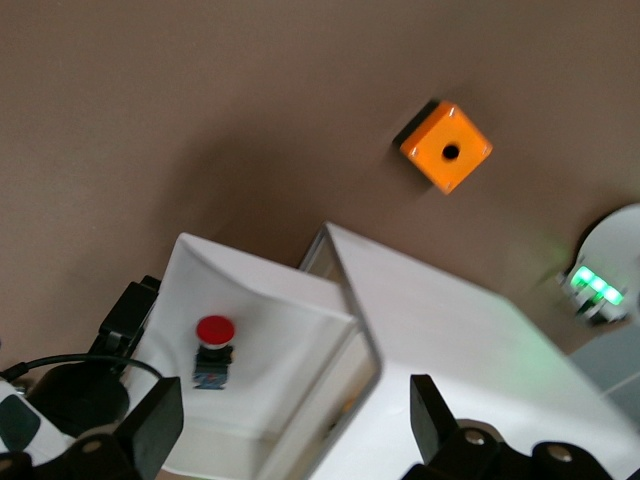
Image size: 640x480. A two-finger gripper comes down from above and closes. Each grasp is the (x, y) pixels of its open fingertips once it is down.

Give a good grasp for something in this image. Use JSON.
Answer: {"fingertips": [[184, 349], [243, 352]]}

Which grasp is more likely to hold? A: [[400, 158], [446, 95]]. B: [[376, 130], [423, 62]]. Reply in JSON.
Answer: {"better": "A", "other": "misses"}

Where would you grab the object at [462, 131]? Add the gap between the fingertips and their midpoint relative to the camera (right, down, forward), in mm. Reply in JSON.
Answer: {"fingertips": [[398, 155], [453, 102]], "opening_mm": 88, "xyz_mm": [125, -135, 467]}

